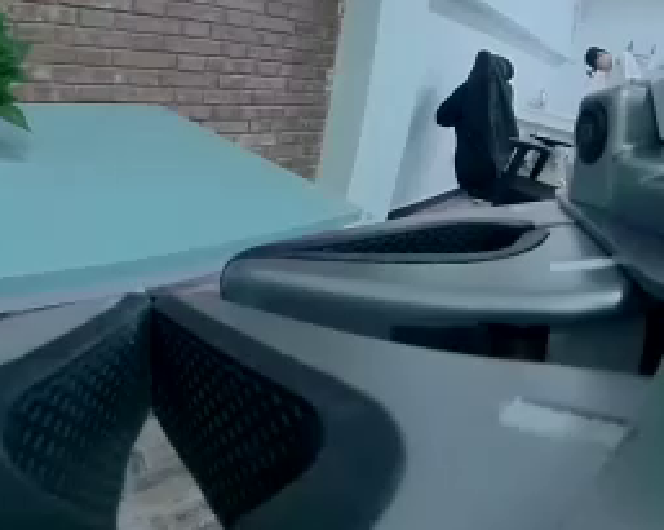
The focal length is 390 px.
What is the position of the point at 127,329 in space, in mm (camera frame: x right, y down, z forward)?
(-47, 19, 91)

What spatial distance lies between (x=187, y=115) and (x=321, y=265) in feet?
4.18

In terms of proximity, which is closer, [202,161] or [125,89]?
[202,161]

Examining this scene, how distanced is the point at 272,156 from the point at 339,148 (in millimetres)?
338

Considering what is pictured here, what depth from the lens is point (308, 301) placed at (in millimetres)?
107

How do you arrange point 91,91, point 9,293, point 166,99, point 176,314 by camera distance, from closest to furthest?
1. point 176,314
2. point 9,293
3. point 91,91
4. point 166,99

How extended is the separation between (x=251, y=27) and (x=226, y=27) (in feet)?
0.40

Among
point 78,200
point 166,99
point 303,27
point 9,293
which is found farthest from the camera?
point 303,27

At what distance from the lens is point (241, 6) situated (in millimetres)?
1138

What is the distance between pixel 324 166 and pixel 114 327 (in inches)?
72.90

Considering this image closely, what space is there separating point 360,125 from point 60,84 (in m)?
1.25

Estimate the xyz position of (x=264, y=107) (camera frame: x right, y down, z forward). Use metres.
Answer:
(-0.230, -0.598, 1.451)

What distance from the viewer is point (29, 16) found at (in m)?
0.64

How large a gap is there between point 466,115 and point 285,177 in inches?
71.81

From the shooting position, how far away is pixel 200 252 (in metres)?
0.47

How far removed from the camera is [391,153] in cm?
195.2

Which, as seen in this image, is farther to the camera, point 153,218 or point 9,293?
point 153,218

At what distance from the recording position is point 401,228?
5.31 inches

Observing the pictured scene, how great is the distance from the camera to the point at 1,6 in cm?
56.5

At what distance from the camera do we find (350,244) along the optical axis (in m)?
0.13

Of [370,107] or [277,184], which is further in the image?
[370,107]

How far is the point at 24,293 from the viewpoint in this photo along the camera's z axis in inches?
12.72

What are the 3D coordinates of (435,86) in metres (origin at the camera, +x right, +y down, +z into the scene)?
(0.704, -1.035, 2.436)
